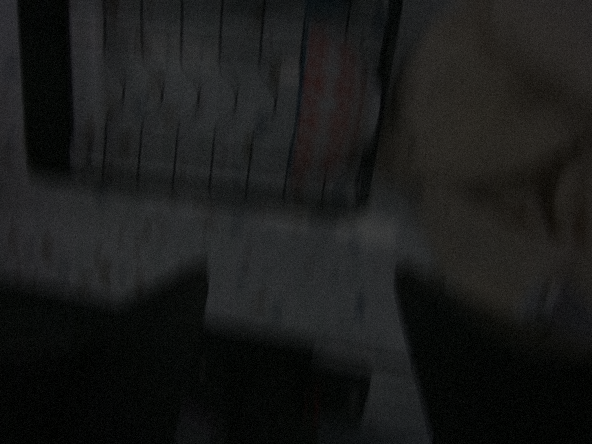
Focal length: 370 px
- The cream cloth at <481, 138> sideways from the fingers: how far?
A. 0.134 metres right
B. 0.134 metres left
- A
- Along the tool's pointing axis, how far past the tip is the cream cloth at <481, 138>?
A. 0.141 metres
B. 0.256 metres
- A
